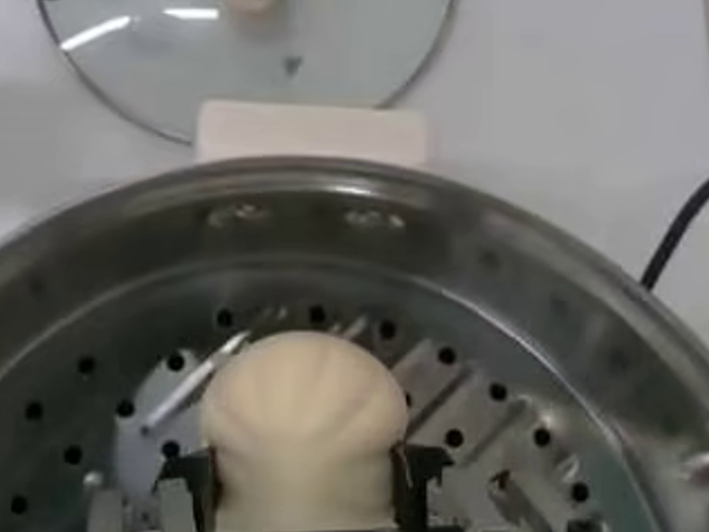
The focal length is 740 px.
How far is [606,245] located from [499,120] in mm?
104

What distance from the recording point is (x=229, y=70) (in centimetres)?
46.6

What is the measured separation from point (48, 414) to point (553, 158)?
1.163ft

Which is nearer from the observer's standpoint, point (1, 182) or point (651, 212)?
point (1, 182)

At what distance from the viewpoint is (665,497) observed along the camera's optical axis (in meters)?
0.24

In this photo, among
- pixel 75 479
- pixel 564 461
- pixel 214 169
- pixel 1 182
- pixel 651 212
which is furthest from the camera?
pixel 651 212

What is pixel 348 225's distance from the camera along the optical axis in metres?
0.26

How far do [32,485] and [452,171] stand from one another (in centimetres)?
31.7

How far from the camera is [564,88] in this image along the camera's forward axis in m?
0.51

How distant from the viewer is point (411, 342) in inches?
11.43

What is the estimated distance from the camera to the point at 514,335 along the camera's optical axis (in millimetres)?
282

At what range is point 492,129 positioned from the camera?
1.608 feet

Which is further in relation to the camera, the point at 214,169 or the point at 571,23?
the point at 571,23

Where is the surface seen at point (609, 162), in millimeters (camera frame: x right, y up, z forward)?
(161, 65, 497)

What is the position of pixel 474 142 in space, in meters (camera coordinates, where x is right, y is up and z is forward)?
(0.074, 0.078, 0.485)

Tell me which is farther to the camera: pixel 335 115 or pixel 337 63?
pixel 337 63

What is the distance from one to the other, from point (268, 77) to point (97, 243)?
0.27 metres

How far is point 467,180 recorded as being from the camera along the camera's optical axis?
477mm

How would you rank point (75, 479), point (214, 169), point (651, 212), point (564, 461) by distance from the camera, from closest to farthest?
point (214, 169) → point (75, 479) → point (564, 461) → point (651, 212)

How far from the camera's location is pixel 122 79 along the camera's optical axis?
1.502ft

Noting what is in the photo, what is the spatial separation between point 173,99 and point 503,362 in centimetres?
27.6

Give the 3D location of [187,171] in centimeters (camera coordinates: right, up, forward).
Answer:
(-5.2, 2.9, 22.7)

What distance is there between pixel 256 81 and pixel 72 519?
30.2 centimetres
